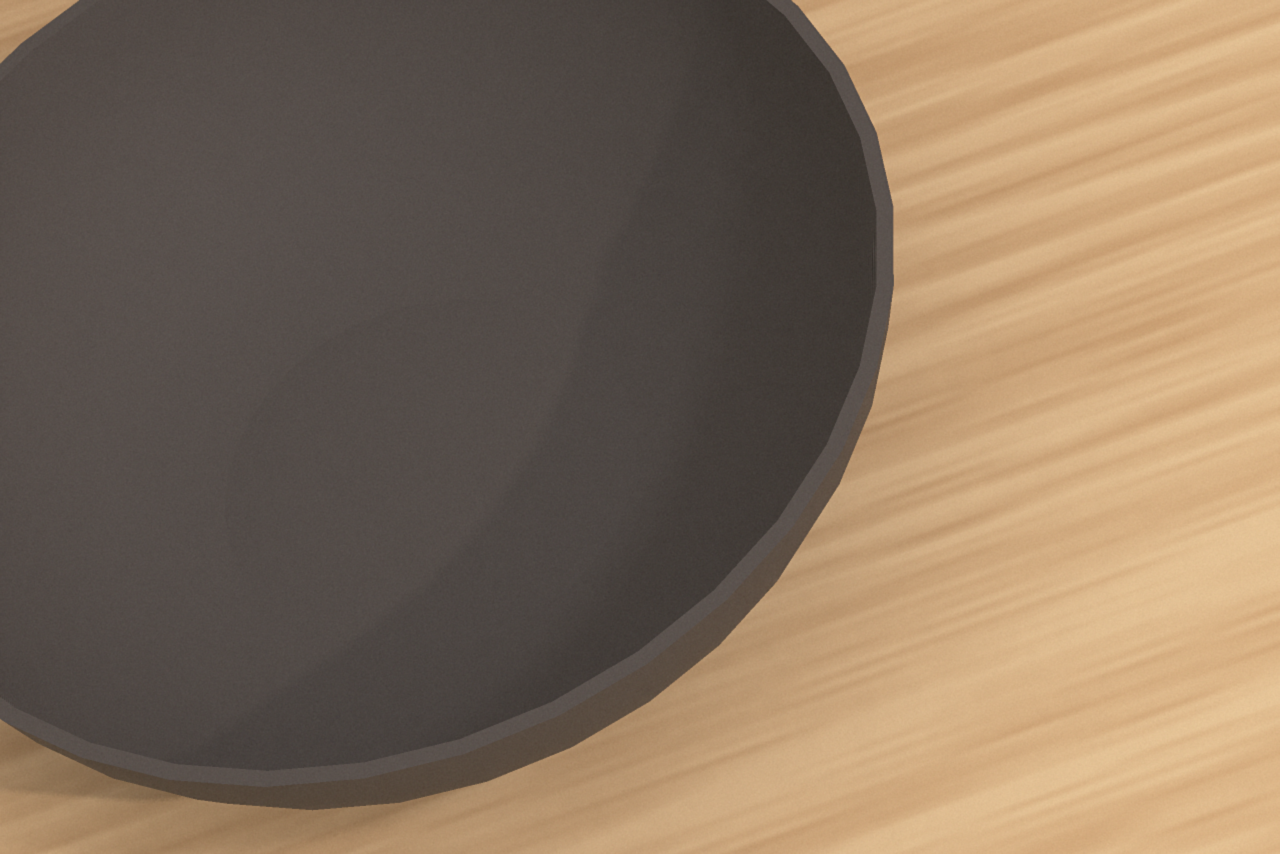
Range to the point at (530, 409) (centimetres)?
85.7 centimeters

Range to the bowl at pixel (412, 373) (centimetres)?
86.8 centimeters

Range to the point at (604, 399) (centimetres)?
85.5 centimeters

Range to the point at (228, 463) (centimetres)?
86.5 centimeters

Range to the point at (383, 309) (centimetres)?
87.7 centimeters

